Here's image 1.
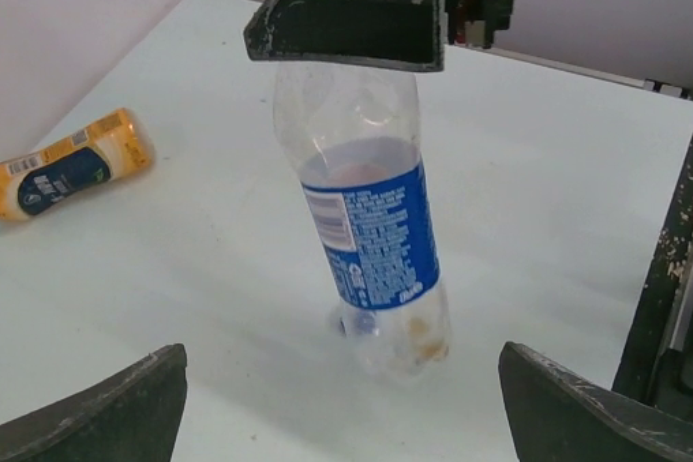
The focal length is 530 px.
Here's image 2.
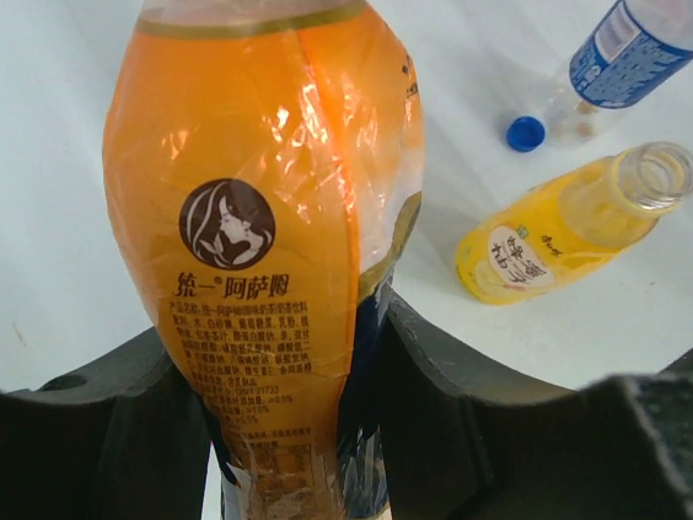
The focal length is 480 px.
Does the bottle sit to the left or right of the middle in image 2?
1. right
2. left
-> 1. right
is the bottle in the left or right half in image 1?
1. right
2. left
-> 2. left
